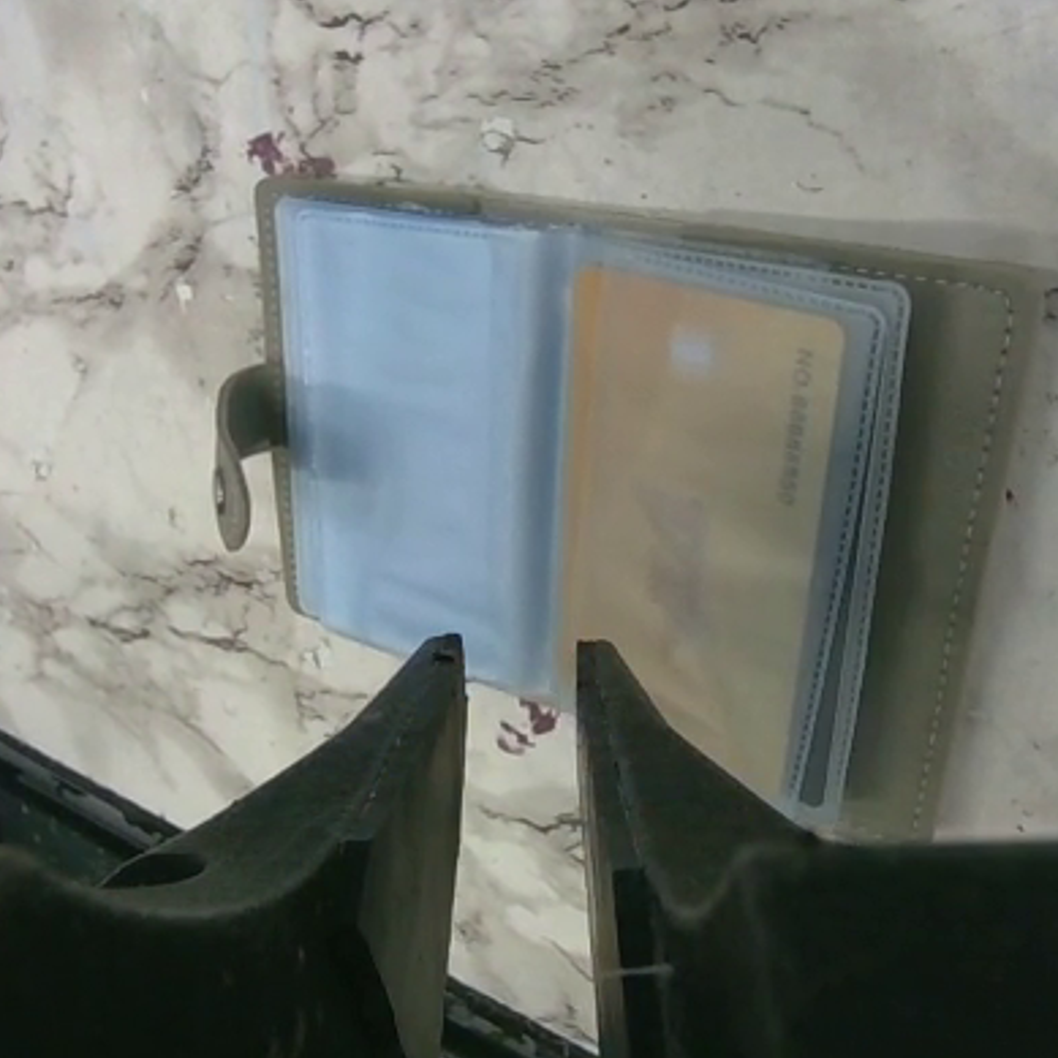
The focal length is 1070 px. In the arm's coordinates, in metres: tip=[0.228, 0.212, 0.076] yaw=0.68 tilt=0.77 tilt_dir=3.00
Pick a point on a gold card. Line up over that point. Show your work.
Gold card: at (700, 387)
Where the gripper would land: (688, 553)
Error right in the picture: about 0.000 m
Error up in the picture: about 0.029 m
Picture right, in the arm's axes = (cos(yaw), sin(yaw)) = (cos(0.68), sin(0.68)) = (0.778, 0.629)
Picture up, in the arm's axes = (-sin(yaw), cos(yaw)) = (-0.629, 0.778)
Move = error right * picture right + error up * picture up = 0.000 * (0.778, 0.629) + 0.029 * (-0.629, 0.778) = (-0.018, 0.023) m
New position = tip + move = (0.228, 0.212) + (-0.018, 0.023) = (0.210, 0.235) m
Distance to move = sqrt((-0.018)^2 + 0.023^2) = 0.029 m
Lined up before the move (within 0.02 m)? 0.029 >= 0.02, so no
